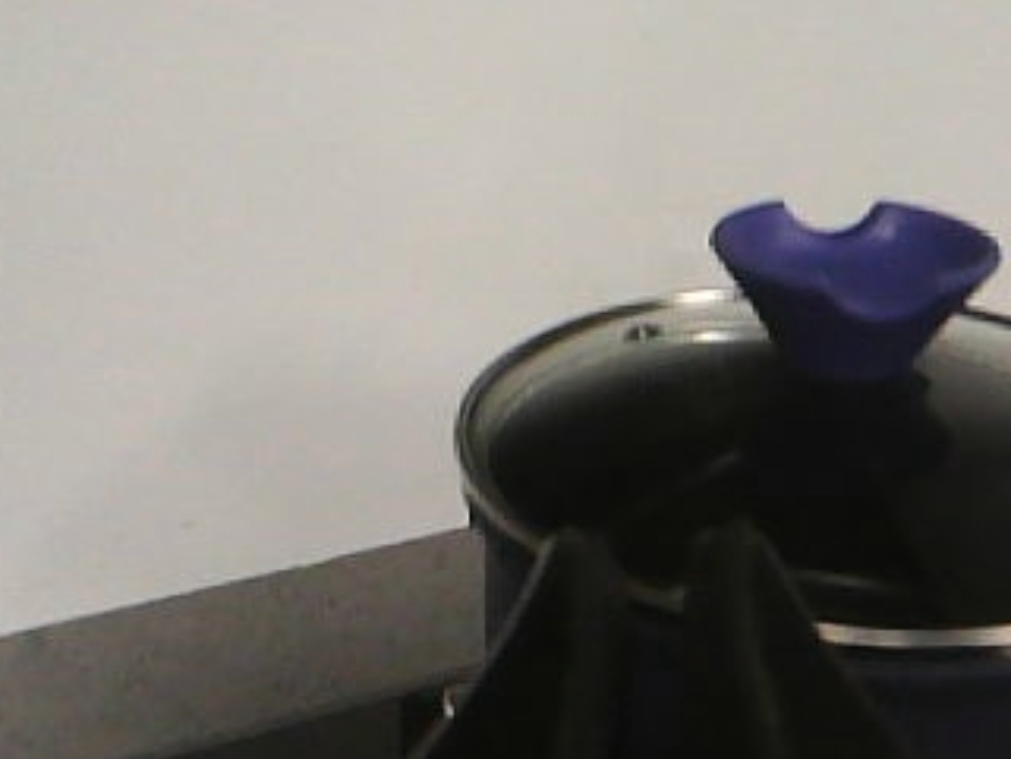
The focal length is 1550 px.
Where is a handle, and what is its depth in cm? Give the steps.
Position in the image: (851, 300)
Opposite edges: (744, 291), (971, 291)
Size in the image = 971 − 744 = 227 px
Real size ≈ 4.8 cm
Distance = focal length × real size / size in the image = 1550 × 4.8 / 227 = 32.8 cm
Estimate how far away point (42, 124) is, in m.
0.48
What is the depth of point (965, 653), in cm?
26.9
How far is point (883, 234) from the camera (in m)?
0.35
